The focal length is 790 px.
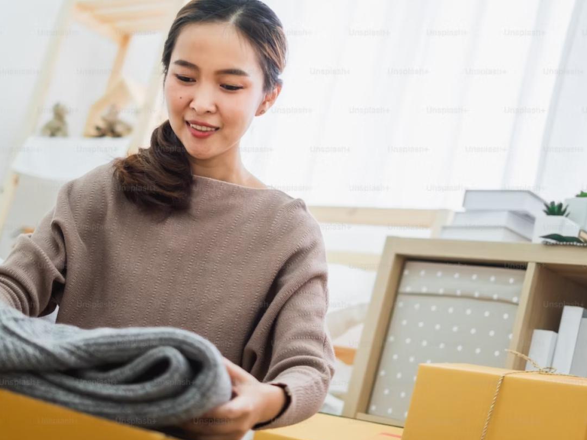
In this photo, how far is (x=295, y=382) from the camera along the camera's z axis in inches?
29.4

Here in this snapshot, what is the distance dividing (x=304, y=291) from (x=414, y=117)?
1.50 metres

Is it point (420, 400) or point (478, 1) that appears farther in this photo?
point (478, 1)

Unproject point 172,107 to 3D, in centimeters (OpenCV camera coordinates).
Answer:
(-15, -14, 95)

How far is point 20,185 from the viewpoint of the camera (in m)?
2.85

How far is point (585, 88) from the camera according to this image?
1924 millimetres

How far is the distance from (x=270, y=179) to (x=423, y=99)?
59cm

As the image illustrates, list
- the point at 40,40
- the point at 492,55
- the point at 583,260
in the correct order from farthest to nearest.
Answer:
the point at 40,40
the point at 492,55
the point at 583,260

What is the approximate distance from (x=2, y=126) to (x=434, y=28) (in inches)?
59.9

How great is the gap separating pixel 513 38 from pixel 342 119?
0.58 m

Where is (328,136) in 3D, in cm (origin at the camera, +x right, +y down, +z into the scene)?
(11, -26, 248)

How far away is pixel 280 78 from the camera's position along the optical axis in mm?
1049

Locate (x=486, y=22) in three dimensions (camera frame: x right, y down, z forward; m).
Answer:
(0.54, -0.55, 2.22)

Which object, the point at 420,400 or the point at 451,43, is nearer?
the point at 420,400

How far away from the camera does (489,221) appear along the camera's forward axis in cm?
147

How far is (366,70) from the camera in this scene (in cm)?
247

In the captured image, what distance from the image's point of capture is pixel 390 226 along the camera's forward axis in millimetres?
2195

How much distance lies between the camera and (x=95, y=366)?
582mm

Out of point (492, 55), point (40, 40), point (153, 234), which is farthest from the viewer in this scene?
point (40, 40)

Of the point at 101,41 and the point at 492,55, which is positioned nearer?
the point at 492,55

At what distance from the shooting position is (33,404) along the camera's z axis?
0.53 meters

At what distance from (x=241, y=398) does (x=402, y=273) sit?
0.89m

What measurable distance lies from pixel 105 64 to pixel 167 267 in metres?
2.23
